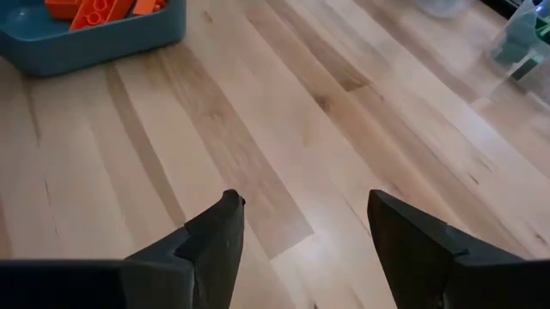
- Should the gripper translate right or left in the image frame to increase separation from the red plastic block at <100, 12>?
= right
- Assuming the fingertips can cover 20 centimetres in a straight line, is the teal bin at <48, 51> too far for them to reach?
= Yep
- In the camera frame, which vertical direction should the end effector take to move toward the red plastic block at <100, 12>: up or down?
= up
